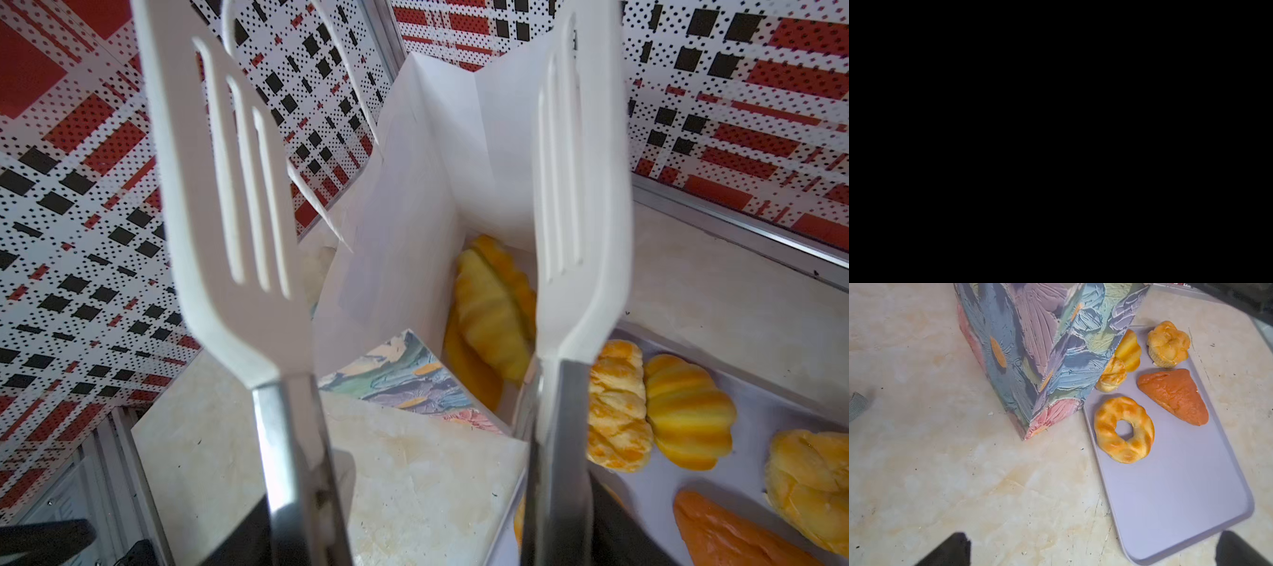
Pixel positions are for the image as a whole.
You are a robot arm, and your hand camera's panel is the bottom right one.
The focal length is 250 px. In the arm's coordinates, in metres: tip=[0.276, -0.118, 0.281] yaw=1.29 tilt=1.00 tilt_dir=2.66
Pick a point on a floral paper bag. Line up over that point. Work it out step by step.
Floral paper bag: at (1023, 327)
Where the gripper would land: (1027, 552)
Error right in the picture: about -0.039 m
Error up in the picture: about 0.153 m
Picture right, in the arm's axes = (cos(yaw), sin(yaw)) = (cos(1.29), sin(1.29)) = (0.277, 0.961)
Picture up, in the arm's axes = (-sin(yaw), cos(yaw)) = (-0.961, 0.277)
Move = error right * picture right + error up * picture up = -0.039 * (0.277, 0.961) + 0.153 * (-0.961, 0.277) = (-0.158, 0.005) m
Goal = tip + move = (0.276, -0.118) + (-0.158, 0.005) = (0.118, -0.113) m
Length of the move = sqrt((-0.158)^2 + 0.005^2) = 0.158 m
Lined up already (within 0.02 m)? 0.158 >= 0.02, so no
